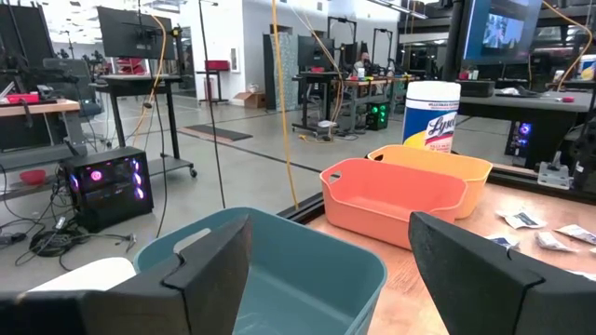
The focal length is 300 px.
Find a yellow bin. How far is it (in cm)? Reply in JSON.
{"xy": [467, 167], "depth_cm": 58.5}
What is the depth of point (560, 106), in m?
0.966
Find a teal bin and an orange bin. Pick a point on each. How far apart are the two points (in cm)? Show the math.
Teal bin: pixel (315, 282), depth ≈ 32.0 cm
Orange bin: pixel (379, 191), depth ≈ 55.7 cm
Difference in the image plane ≈ 15.3 cm
Depth difference = 55.7 − 32.0 = 23.7 cm
Distance = √(difference in the image plane² + depth difference²) = √(15.3² + 23.7²) = 28.2 cm
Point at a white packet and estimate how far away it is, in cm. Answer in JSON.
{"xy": [572, 231], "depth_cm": 47.4}
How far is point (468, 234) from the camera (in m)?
0.083
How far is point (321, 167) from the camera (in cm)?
285.7
